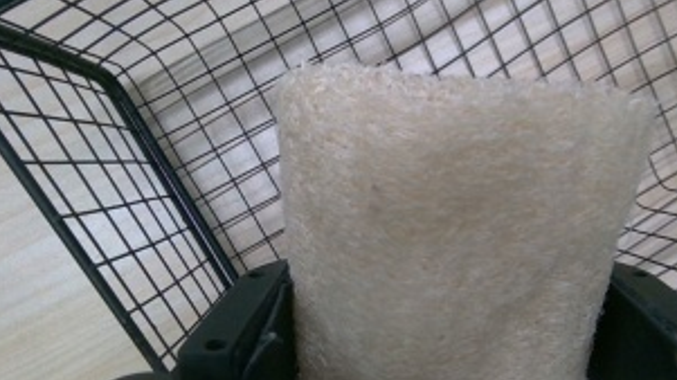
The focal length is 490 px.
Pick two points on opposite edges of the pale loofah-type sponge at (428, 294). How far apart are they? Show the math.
Real size: about 5.0 cm
Edges: (295, 284), (600, 309)
Size in pixels = sqrt((600 - 295)^2 + (309 - 284)^2) = 306 px
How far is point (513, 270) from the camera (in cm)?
6.9
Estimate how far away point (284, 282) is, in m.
0.09
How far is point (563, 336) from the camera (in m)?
0.08
